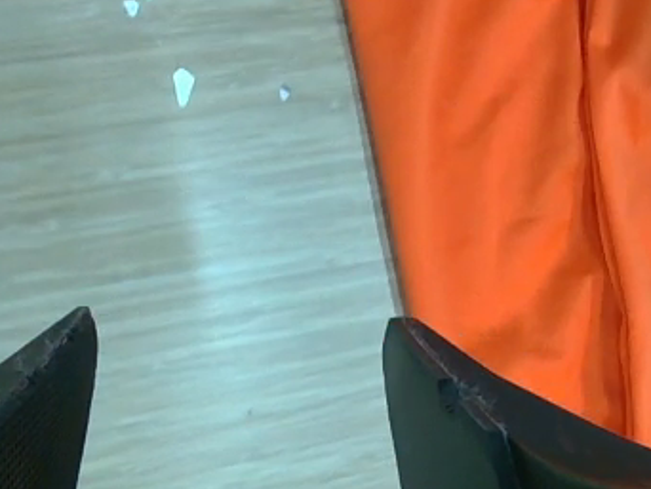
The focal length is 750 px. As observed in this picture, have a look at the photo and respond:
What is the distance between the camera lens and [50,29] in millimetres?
316

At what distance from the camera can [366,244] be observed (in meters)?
0.363

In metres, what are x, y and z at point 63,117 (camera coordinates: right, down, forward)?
(-0.116, -0.056, 0.321)

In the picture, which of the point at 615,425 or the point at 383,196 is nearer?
the point at 383,196

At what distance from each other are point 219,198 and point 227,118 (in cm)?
3.7

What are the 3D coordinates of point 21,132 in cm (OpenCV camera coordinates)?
(-13.3, -4.9, 31.6)

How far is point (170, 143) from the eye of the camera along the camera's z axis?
334mm

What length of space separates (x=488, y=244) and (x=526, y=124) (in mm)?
62

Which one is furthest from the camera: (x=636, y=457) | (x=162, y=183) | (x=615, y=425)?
(x=615, y=425)

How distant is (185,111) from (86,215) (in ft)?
0.213

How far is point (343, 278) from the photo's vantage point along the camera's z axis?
362 millimetres

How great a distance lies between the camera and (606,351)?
15.24 inches

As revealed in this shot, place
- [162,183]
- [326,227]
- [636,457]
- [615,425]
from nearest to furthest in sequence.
[636,457] < [162,183] < [326,227] < [615,425]

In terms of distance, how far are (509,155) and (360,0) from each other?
10.5 cm

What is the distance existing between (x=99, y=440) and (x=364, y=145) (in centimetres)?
18.5

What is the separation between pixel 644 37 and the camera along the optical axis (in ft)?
1.277

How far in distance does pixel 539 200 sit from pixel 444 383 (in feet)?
0.966

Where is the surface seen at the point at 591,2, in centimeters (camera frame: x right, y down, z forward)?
(13.1, -12.0, 37.9)

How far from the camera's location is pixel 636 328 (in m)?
0.378

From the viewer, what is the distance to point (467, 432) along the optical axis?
0.313 feet

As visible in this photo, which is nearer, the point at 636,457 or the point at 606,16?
the point at 636,457

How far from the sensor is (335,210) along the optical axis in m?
0.358

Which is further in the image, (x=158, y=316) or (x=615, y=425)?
(x=615, y=425)
